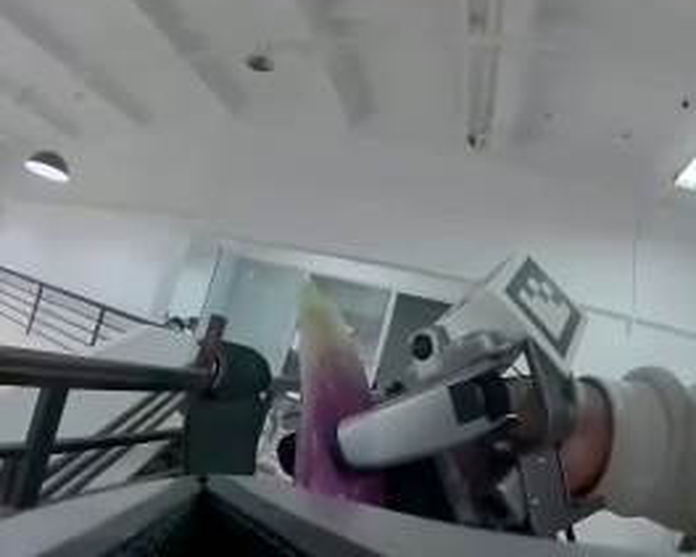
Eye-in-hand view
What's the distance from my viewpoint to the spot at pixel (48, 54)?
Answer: 2.99m
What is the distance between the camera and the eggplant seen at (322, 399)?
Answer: 0.20m
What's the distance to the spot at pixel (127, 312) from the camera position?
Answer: 4.24m
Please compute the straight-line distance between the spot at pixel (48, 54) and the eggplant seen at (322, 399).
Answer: 4.75m
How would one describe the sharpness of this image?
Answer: The image is somewhat soft and blurry, with little fine detail visible.
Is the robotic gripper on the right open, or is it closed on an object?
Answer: Apparently closed on an object
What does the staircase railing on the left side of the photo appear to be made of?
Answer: Dark metal
